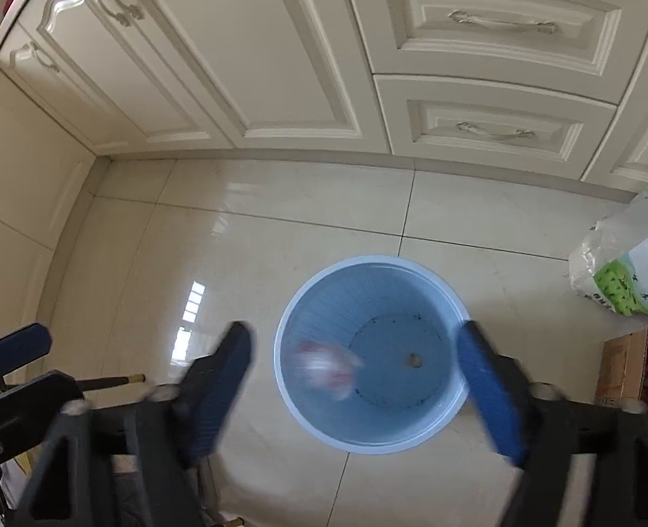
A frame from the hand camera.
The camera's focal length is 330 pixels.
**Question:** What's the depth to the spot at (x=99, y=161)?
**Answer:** Its depth is about 44.0 inches.

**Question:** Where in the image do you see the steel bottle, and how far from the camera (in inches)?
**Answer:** I don't see a steel bottle.

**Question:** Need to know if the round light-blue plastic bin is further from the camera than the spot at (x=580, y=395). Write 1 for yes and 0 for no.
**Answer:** 0

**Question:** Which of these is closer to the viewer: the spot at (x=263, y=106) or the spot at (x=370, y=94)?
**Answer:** The spot at (x=370, y=94) is the nearer one.

